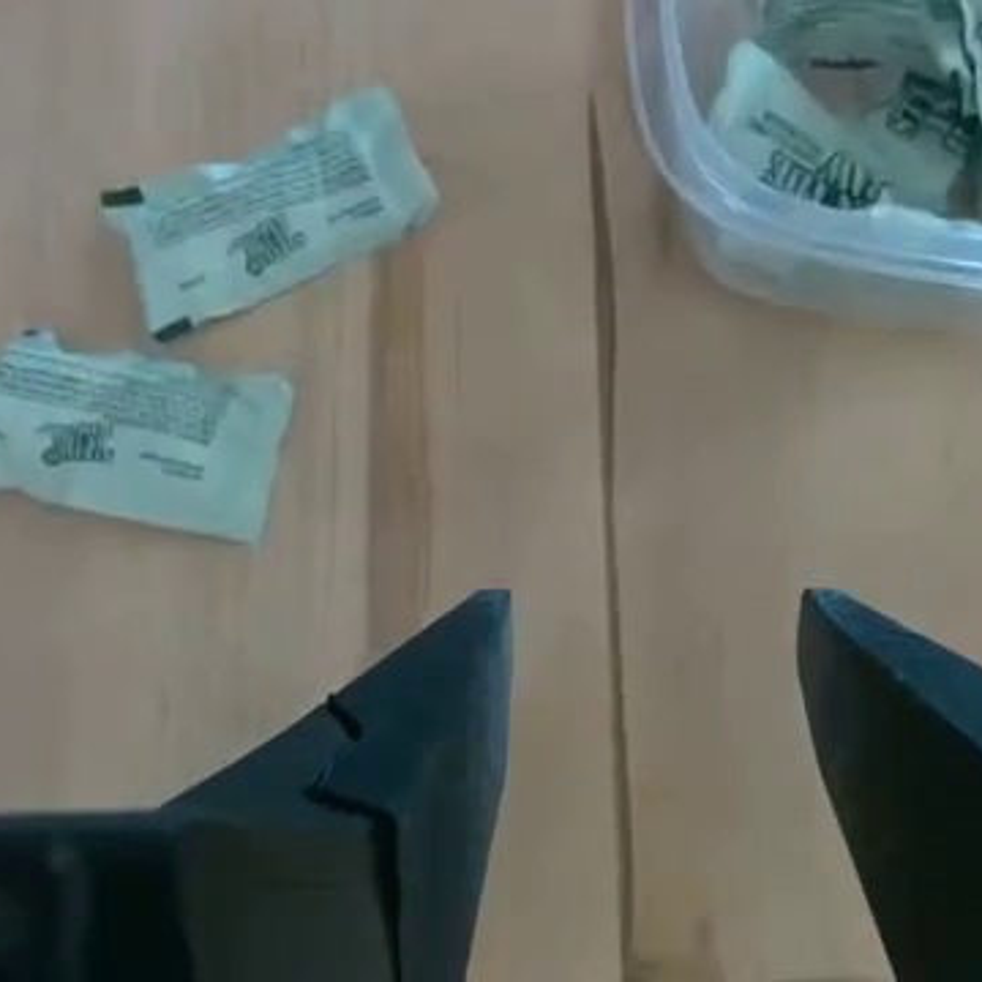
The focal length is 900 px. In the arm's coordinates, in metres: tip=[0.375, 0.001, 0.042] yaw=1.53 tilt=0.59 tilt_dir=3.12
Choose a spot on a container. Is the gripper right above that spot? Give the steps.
Container: pixel (789, 249)
Where the gripper would land: (659, 656)
Gap right in the picture ≈ 0.018 m
Gap up in the picture ≈ 0.057 m
Picture right, in the arm's axes = (cos(yaw), sin(yaw)) = (cos(1.53), sin(1.53)) = (0.041, 0.999)
Picture up, in the arm's axes = (-sin(yaw), cos(yaw)) = (-0.999, 0.041)
Move = gap right × picture right + gap up × picture up = 0.018 × (0.041, 0.999) + 0.057 × (-0.999, 0.041) = (-0.056, 0.020) m
Target = tip + move = (0.375, 0.001) + (-0.056, 0.020) = (0.319, 0.021) m
Distance to move = √((-0.056)² + 0.020²) = 0.059 m
Lined up (within 0.02 m)? 0.059 ≥ 0.02, so no
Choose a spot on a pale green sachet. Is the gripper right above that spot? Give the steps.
Pale green sachet: pixel (135, 437)
Where the gripper would land: (659, 656)
Gap right in the picture ≈ -0.094 m
Gap up in the picture ≈ 0.037 m
Picture right, in the arm's axes = (cos(yaw), sin(yaw)) = (cos(1.53), sin(1.53)) = (0.041, 0.999)
Picture up, in the arm's axes = (-sin(yaw), cos(yaw)) = (-0.999, 0.041)
Move = gap right × picture right + gap up × picture up = -0.094 × (0.041, 0.999) + 0.037 × (-0.999, 0.041) = (-0.041, -0.092) m
Target = tip + move = (0.375, 0.001) + (-0.041, -0.092) = (0.334, -0.091) m
Distance to move = √((-0.041)² + (-0.092)²) = 0.101 m
Lined up (within 0.02 m)? 0.101 ≥ 0.02, so no
